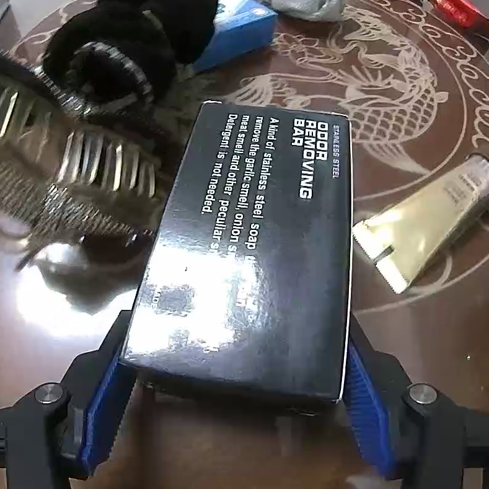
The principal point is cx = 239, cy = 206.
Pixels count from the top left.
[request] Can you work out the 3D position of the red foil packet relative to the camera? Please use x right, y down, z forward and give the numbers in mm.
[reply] (196, -198, 265)
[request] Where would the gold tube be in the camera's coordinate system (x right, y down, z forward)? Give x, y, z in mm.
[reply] (88, -7, 149)
